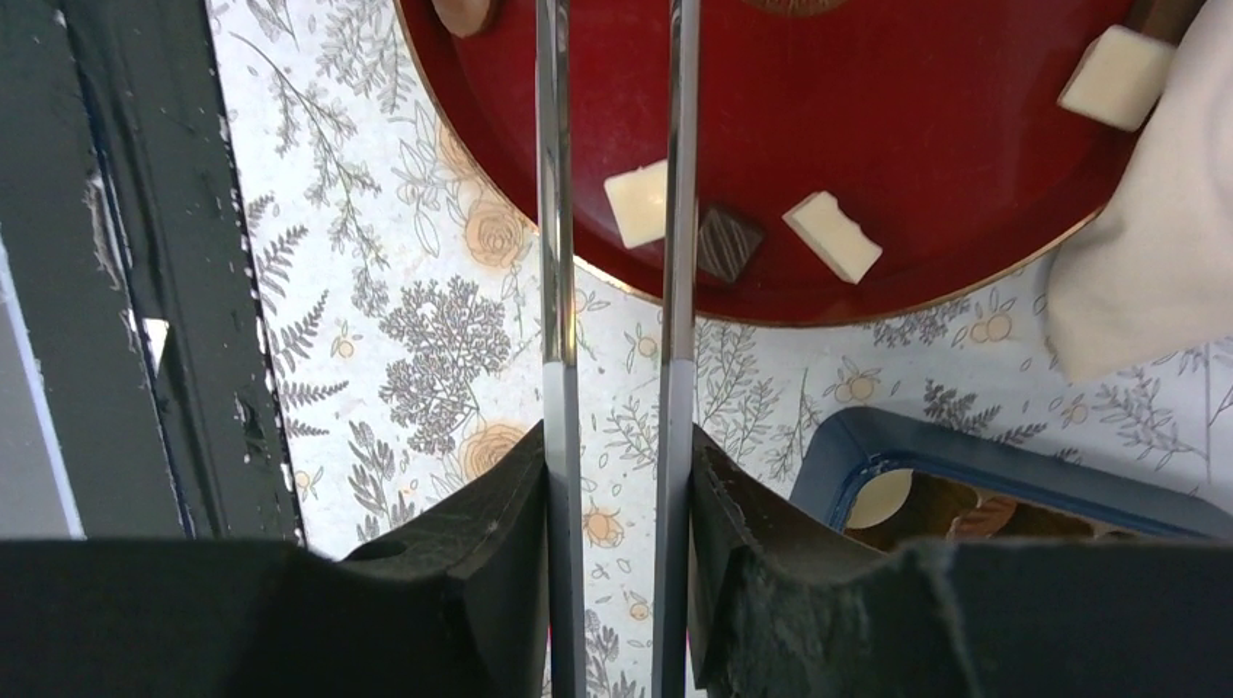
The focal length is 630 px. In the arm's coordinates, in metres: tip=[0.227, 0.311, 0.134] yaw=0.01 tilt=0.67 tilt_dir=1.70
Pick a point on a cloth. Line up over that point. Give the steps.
Cloth: at (1140, 277)
Going straight down, the gripper lands at: (650, 337)
Gap right in the image ≈ 0.171 m
Gap up in the image ≈ 0.029 m
Image right, in the arm's axes = (cos(yaw), sin(yaw)) = (cos(0.01), sin(0.01)) = (1.000, 0.010)
Image up, in the arm's axes = (-sin(yaw), cos(yaw)) = (-0.010, 1.000)
Move = gap right × image right + gap up × image up = 0.171 × (1.000, 0.010) + 0.029 × (-0.010, 1.000) = (0.171, 0.031) m
New position = tip + move = (0.227, 0.311) + (0.171, 0.031) = (0.398, 0.342) m
Distance to move = √(0.171² + 0.031²) = 0.174 m
Lined up before the move (within 0.02 m)? 0.174 ≥ 0.02, so no
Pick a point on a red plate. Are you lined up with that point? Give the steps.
Red plate: at (880, 102)
Going straight down, the gripper lands at: (650, 337)
Gap right in the image ≈ 0.089 m
Gap up in the image ≈ 0.093 m
Image right, in the arm's axes = (cos(yaw), sin(yaw)) = (cos(0.01), sin(0.01)) = (1.000, 0.010)
Image up, in the arm's axes = (-sin(yaw), cos(yaw)) = (-0.010, 1.000)
Move = gap right × image right + gap up × image up = 0.089 × (1.000, 0.010) + 0.093 × (-0.010, 1.000) = (0.088, 0.094) m
New position = tip + move = (0.227, 0.311) + (0.088, 0.094) = (0.315, 0.405) m
Distance to move = √(0.088² + 0.094²) = 0.129 m
Lined up (within 0.02 m)? 0.129 ≥ 0.02, so no
